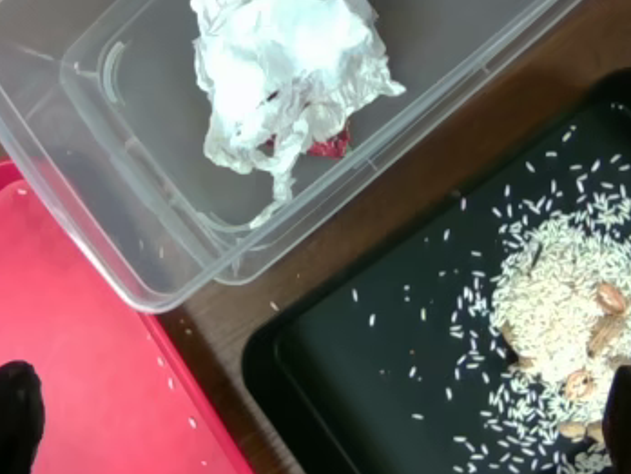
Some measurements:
The along-axis distance from the fingertips to the black tray at x=338, y=396 works out to 19.2 centimetres.
Relative to the jaws, the side-to-side position of the white tissue at x=289, y=44 is 2.0 centimetres left.
In this image, the depth of the white tissue at x=289, y=44 is roughly 31.2 centimetres.
The lateral shift required before the jaws line up with the black tray at x=338, y=396 is 0.8 centimetres right.
